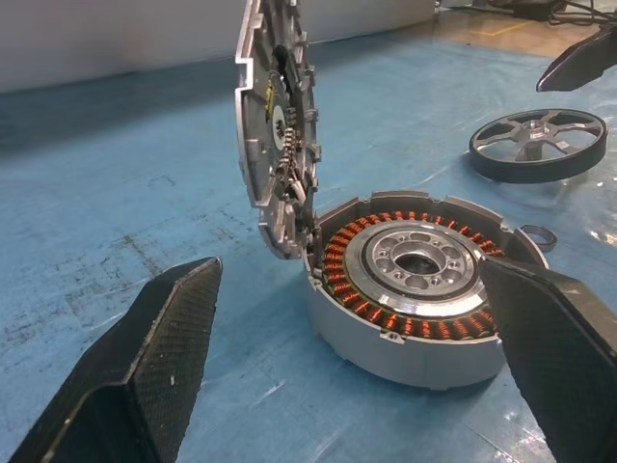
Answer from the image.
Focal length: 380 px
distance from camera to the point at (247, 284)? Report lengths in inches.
about 7.6 in

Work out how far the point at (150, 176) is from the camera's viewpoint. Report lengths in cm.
about 28.7 cm

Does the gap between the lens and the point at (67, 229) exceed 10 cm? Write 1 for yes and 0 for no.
1

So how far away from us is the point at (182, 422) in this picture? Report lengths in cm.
about 7.6 cm

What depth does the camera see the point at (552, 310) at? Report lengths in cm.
about 7.2 cm

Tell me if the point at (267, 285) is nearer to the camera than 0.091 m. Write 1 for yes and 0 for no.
0

